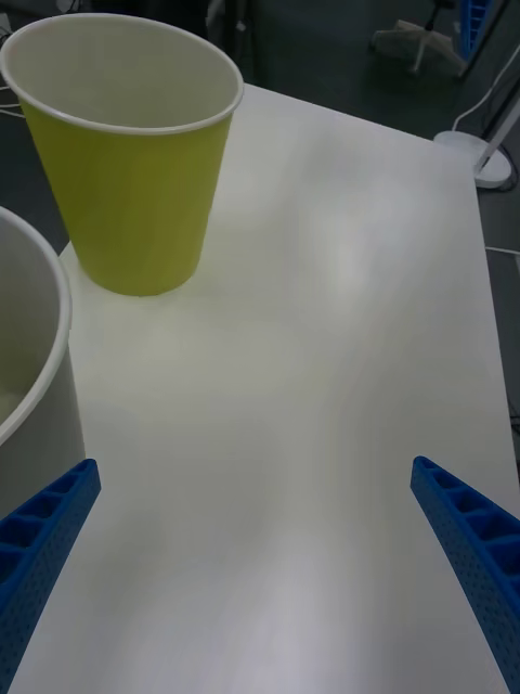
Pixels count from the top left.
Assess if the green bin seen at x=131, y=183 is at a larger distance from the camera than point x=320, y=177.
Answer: Nope.
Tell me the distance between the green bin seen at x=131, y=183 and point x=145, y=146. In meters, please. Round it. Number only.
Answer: 0.04
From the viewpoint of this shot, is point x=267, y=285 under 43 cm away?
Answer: Nope.
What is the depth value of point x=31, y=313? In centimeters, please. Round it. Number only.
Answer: 32
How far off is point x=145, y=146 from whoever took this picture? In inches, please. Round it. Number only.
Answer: 13
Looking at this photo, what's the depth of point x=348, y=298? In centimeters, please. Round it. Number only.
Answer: 59
